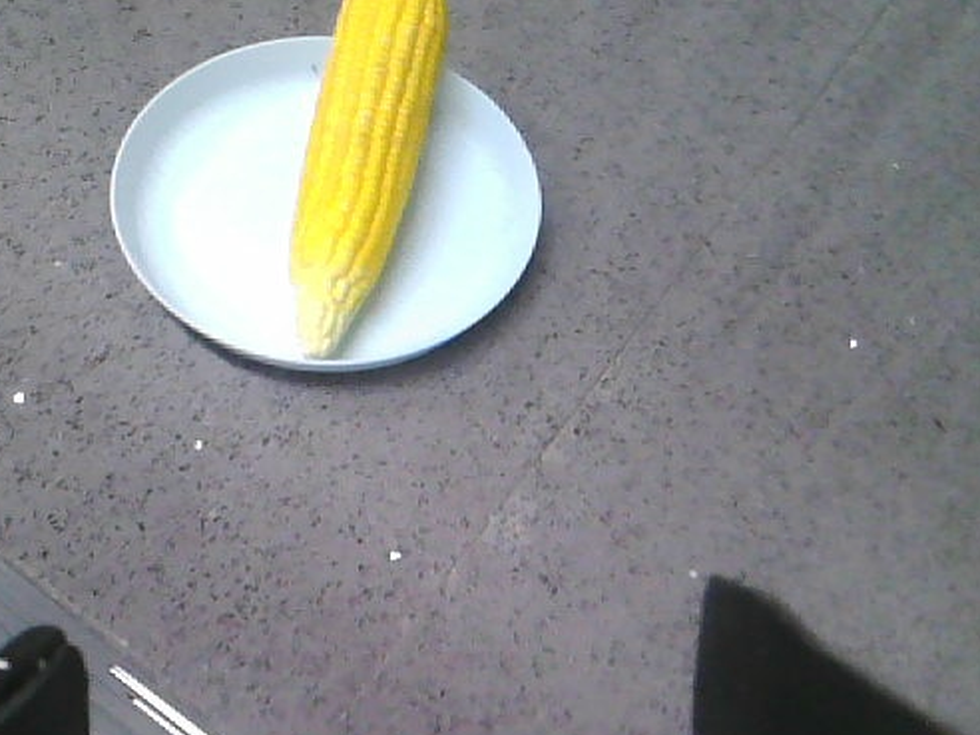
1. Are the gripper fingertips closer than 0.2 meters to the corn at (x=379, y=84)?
No
